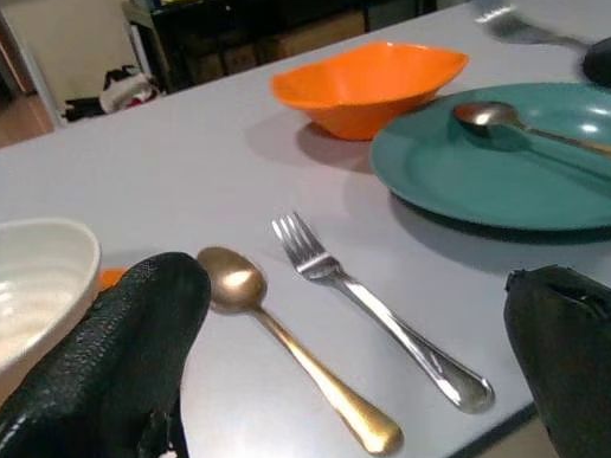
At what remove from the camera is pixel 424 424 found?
8.39 inches

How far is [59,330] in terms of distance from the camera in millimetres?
213

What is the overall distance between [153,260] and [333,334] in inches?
7.66

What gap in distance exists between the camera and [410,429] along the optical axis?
21.2 cm

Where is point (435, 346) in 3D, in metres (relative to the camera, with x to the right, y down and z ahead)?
(0.067, 0.062, 0.248)

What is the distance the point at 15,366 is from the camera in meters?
0.196

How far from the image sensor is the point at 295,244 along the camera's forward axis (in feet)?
1.094

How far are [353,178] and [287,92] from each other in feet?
0.456

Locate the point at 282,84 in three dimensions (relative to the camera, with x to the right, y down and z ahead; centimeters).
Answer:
(-2.4, -14.8, 50.1)

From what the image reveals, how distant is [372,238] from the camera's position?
13.20 inches

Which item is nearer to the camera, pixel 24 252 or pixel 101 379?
pixel 101 379

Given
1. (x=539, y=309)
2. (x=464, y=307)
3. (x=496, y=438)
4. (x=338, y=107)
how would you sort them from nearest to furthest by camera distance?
(x=539, y=309) < (x=496, y=438) < (x=464, y=307) < (x=338, y=107)

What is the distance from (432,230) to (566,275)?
0.801 ft

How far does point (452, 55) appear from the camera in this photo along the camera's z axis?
1.515ft

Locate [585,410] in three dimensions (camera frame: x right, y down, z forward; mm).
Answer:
(43, 28, 72)

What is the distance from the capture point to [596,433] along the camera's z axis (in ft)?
0.226

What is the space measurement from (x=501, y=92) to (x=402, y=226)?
0.603 feet

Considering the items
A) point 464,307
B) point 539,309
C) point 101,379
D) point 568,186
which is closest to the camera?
point 101,379

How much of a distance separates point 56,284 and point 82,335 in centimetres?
24.7

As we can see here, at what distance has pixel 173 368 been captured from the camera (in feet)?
0.267

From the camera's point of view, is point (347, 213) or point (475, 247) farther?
point (347, 213)

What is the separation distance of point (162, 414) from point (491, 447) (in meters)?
0.185

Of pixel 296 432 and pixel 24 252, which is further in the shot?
pixel 24 252
